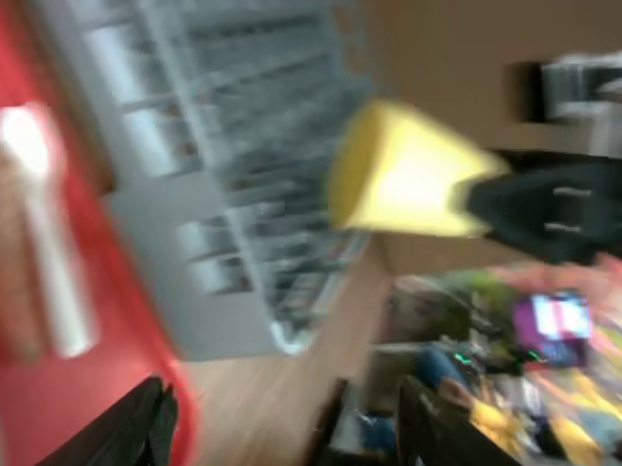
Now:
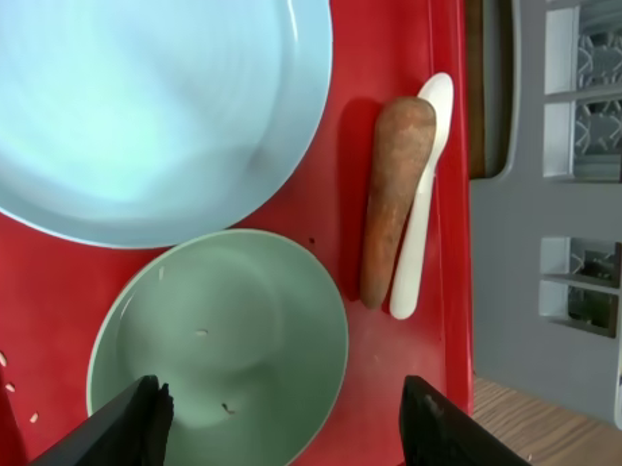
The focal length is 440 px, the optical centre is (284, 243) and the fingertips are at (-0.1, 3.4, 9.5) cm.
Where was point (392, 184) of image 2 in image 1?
out of view
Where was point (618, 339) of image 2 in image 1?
[256, 290]
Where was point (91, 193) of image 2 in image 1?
out of view
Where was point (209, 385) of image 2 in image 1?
out of view
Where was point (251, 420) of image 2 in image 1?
out of view
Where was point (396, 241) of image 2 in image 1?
[24, 290]
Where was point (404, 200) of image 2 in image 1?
[12, 247]
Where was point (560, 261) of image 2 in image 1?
[197, 243]
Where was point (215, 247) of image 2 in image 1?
out of view
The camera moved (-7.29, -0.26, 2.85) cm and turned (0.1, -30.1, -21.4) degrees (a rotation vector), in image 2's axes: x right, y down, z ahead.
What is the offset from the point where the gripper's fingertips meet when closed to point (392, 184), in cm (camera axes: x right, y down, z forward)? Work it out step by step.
Match in image 1: out of view, so can't triangulate
Depth by eye ≈ 24.7 cm
Right of the camera = (x - centre x) × depth / focal length = (392 - 284) × 24.7 / 440 = 6.1 cm
Down from the camera = (y - centre y) × depth / focal length = (184 - 243) × 24.7 / 440 = -3.3 cm
Offset = (right, down, depth) - fingertips = (6.1, -3.3, 24.7) - (-0.1, 3.4, 9.5) = (6.2, -6.7, 15.2) cm
Would the fingertips close on that exact spot? no
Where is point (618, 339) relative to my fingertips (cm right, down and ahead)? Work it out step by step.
Match in image 1: (256, 290)
Lens distortion: small
Corrected for the turn = (256, 290) rotated by (-0.1, 30.1, 21.4) degrees = (478, 327)
Shift in x = 478 - 618 = -140 px
Pixels from centre = 478 - 284 = 194 px
Depth = (focal length × move right - pixels from centre × move ahead) / shift = (440 × (-7.29) - 194 × 2.85) / (-140) = (-3207.6 - 552.9) / (-140) = -3760.5 / (-140) = 26.9 cm
Right of the camera ≈ 20.7 cm
Down from the camera ≈ 6.0 cm
Offset = (right, down, depth) - fingertips = (20.7, 6.0, 26.9) - (-0.1, 3.4, 9.5) = (20.8, 2.6, 17.4) cm
Would the fingertips close on that exact spot? no
